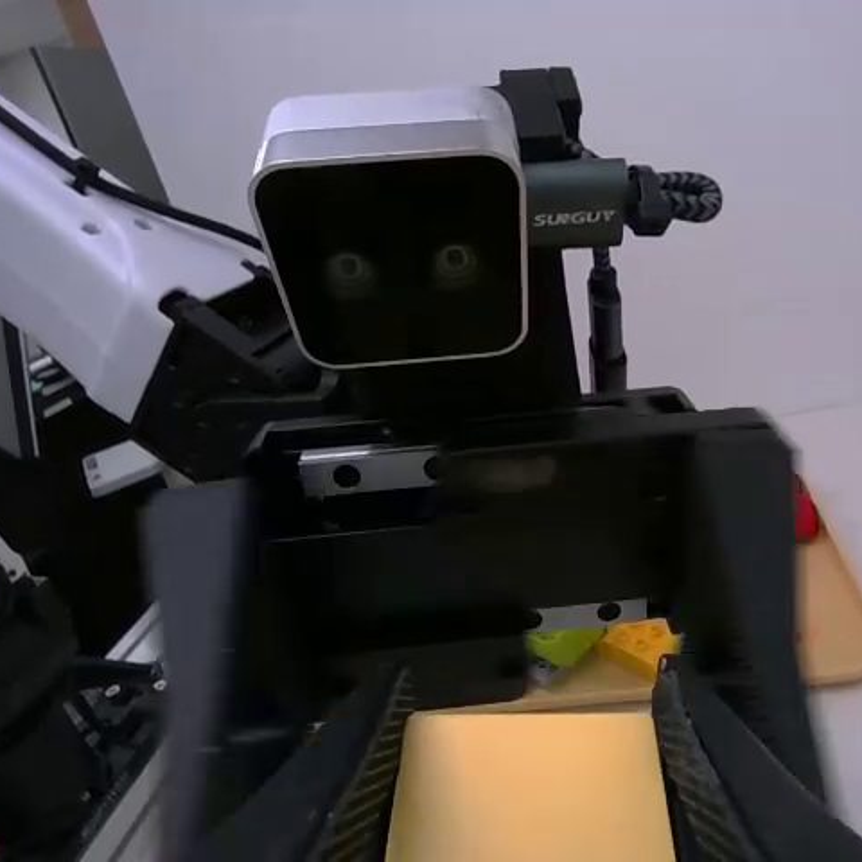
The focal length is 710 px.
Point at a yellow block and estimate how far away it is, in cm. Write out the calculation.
Location: (525, 785)
Edge pixels: (397, 787), (661, 787)
Size in pixels = 661 − 397 = 264 px
Physical size ≈ 3.1 cm
Depth = focal length × physical size / size in pixels = 710 × 3.1 / 264 = 8.3 cm
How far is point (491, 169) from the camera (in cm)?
10.9
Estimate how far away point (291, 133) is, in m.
0.110
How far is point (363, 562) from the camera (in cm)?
15.0
